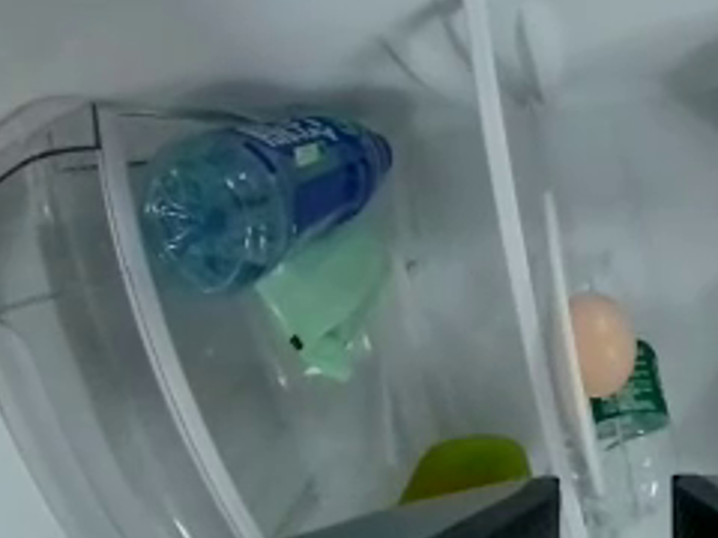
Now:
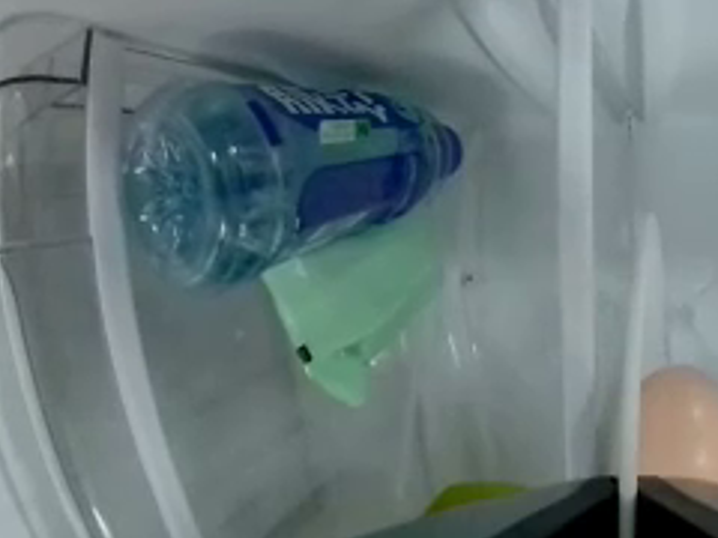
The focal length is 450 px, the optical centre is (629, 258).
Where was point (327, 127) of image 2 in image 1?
[299, 152]
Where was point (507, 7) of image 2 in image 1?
[428, 46]
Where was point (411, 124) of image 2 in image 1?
[353, 137]
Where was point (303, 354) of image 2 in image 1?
[295, 342]
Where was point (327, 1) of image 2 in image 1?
[289, 57]
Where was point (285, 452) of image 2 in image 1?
[275, 455]
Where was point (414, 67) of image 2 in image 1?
[349, 90]
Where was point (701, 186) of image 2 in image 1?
[600, 151]
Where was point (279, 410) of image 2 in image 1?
[262, 417]
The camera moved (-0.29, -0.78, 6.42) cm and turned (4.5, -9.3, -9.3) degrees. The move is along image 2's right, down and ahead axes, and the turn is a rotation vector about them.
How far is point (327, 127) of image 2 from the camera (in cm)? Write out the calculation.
Same point in image 1: (299, 152)
Lens distortion: too large to triangulate
Depth ~ 15.1 cm
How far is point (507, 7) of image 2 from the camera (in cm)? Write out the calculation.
Same point in image 1: (428, 46)
Lens distortion: too large to triangulate
Depth ~ 14.4 cm
